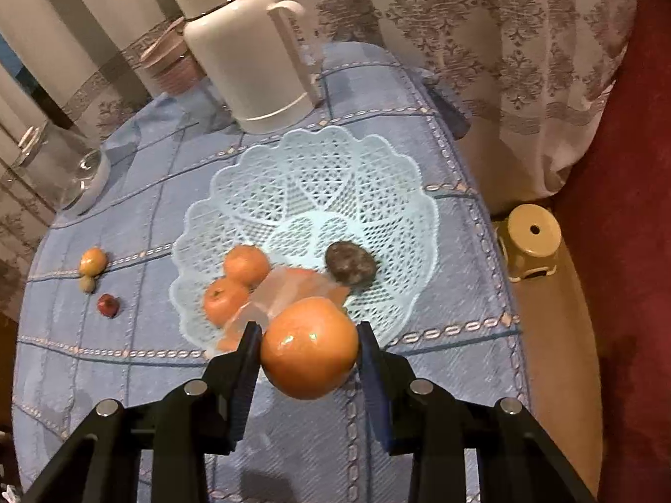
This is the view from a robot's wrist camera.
1. If the arm is centered on the small red tomato near (107, 304) and needs to be centered on the dark fruit near (348, 262), does it move left or right in the camera view?
Right.
2. If the wrist turned the camera toward the small red tomato near (107, 304), would it be turning right or left?
Left.
